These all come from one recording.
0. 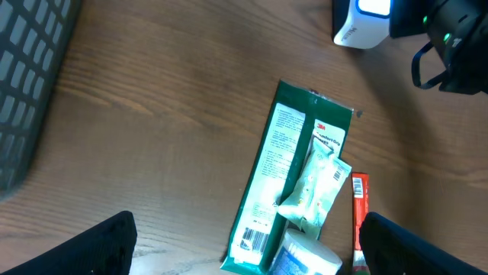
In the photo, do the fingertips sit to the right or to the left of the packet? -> Left.
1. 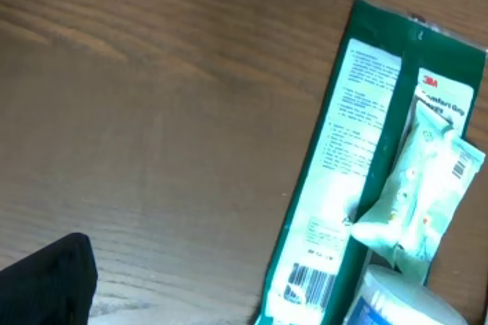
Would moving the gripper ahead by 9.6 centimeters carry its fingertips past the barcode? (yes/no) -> No.
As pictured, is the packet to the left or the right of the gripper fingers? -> Right.
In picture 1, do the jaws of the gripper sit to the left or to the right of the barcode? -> Left.
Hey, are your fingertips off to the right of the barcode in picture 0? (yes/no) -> No.
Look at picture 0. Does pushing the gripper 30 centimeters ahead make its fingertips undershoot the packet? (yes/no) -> No.
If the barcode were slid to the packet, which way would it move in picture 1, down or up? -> Up.
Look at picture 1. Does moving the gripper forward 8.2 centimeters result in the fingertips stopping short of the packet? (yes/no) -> Yes.
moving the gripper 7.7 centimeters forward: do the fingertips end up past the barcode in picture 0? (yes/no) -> No.
